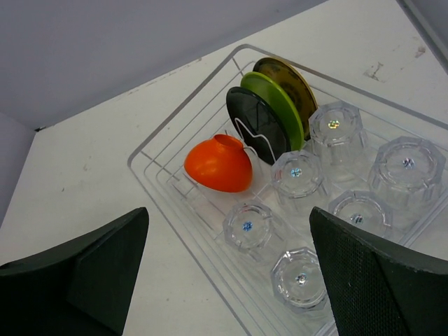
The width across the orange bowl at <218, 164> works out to 10.1 centimeters.
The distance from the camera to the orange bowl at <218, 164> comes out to 39.4 centimeters.
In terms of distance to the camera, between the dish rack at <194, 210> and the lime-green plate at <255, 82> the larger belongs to the dish rack.
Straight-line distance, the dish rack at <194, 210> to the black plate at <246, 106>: 21.5 centimeters.
